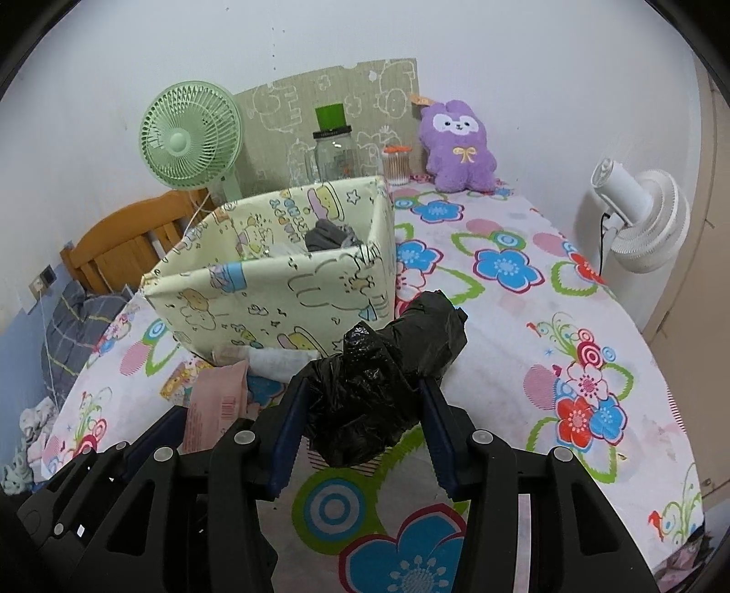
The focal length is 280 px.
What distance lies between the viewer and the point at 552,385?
0.548 ft

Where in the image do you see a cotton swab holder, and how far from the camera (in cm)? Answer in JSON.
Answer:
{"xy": [395, 164], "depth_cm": 50.6}

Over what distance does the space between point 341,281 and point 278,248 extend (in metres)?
0.184

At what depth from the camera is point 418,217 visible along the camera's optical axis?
1.299 ft

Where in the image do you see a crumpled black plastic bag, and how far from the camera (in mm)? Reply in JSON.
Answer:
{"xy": [378, 370], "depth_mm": 105}

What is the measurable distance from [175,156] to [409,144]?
19.05 inches

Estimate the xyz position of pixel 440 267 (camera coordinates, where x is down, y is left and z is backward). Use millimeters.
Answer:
(-48, -84, -293)

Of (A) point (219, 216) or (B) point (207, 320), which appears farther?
(A) point (219, 216)

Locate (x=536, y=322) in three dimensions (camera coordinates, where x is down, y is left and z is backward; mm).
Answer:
(9, -153, -215)

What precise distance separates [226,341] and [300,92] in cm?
57.0

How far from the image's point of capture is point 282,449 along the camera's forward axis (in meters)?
0.075

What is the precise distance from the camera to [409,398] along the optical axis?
10.7 cm

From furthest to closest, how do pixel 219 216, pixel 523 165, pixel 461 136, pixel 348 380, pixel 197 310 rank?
pixel 523 165 → pixel 461 136 → pixel 219 216 → pixel 197 310 → pixel 348 380

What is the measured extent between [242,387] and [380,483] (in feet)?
0.319

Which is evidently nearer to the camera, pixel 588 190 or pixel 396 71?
pixel 396 71

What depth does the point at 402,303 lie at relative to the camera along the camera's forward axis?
0.853ft

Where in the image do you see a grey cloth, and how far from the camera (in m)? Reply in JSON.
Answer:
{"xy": [326, 235], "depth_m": 0.267}

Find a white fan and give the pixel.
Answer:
(643,219)

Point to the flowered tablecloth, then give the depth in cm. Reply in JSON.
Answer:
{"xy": [524, 319], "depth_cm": 22.0}

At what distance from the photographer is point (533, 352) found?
0.633 feet

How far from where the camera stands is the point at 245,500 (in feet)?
0.171

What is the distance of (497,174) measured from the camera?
1.848 ft

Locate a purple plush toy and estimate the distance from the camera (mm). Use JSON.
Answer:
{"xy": [458, 146], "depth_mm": 427}
